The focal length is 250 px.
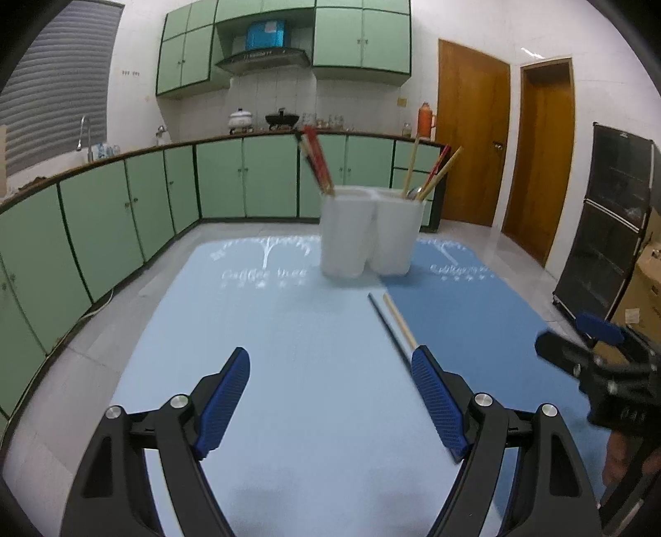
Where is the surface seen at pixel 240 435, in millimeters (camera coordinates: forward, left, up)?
(166, 72, -124)

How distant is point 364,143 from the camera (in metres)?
1.716

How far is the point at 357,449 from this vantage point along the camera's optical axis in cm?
16.3

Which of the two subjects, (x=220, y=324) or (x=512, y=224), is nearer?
(x=220, y=324)

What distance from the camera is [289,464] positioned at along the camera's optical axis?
0.150m

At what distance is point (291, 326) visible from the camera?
11.14 inches

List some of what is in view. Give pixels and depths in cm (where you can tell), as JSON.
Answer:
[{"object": "pale blue mat", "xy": [268, 371], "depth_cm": 22.6}, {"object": "darker blue mat", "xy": [475, 322], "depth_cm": 29.7}, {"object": "white two-compartment holder", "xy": [369, 231], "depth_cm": 35.0}, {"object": "wooden chopstick", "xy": [398, 320], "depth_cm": 29.9}, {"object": "spoon", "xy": [413, 192]}]

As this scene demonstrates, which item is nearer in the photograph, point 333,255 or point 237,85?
point 333,255

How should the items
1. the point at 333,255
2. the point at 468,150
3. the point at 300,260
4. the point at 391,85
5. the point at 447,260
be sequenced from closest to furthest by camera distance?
1. the point at 333,255
2. the point at 300,260
3. the point at 447,260
4. the point at 391,85
5. the point at 468,150

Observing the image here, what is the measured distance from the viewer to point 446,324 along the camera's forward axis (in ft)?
0.961

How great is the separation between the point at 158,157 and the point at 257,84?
4.255ft

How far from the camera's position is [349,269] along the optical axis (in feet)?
1.231

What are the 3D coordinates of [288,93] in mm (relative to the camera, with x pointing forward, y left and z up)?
(1931, 398, 1814)

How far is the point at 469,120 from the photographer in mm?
1923

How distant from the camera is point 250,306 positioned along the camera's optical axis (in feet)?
1.018

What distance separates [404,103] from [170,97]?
2.387 m

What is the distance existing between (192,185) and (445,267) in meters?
2.173

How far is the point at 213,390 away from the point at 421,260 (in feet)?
1.393
